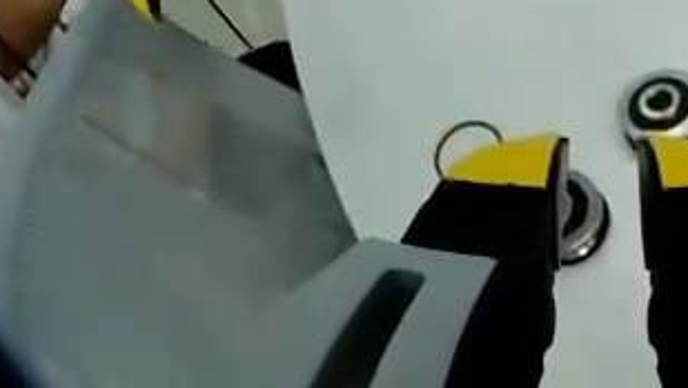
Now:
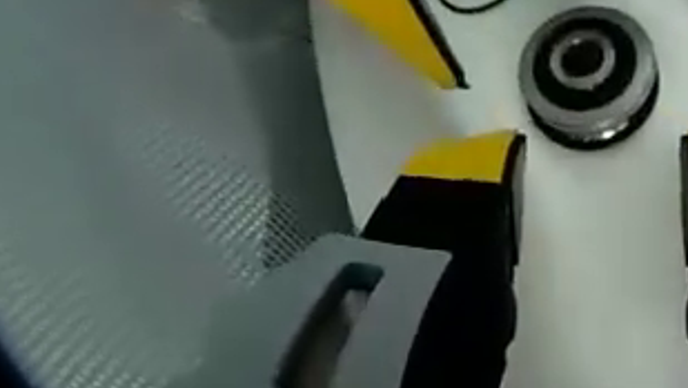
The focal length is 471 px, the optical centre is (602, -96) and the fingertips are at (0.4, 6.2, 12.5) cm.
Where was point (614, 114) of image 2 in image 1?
[578, 238]
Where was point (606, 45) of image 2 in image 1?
[566, 195]
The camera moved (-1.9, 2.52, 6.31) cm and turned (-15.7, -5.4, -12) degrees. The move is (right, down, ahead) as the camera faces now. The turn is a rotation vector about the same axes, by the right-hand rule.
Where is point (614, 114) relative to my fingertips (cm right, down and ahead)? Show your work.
Same point in image 1: (578, 238)
Lens distortion: too large to triangulate
Estimated depth: about 12.0 cm
Right of the camera: about 0.3 cm
Down from the camera: about 5.7 cm
Offset = (right, down, depth) - fingertips = (0.3, 5.7, 12.0) - (0.4, 6.2, 12.5) = (-0.1, -0.5, -0.5) cm
Between the fingers? yes
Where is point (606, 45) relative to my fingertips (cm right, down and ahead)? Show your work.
Same point in image 1: (566, 195)
Lens distortion: too large to triangulate
Estimated depth: about 13.2 cm
Right of the camera = (x - centre x) * depth / focal length = (606 - 602) * 13.2 / 471 = 0.1 cm
Down from the camera = (y - centre y) * depth / focal length = (45 - (-96)) * 13.2 / 471 = 4.0 cm
Offset = (right, down, depth) - fingertips = (0.1, 4.0, 13.2) - (0.4, 6.2, 12.5) = (-0.3, -2.2, 0.7) cm
Between the fingers? no
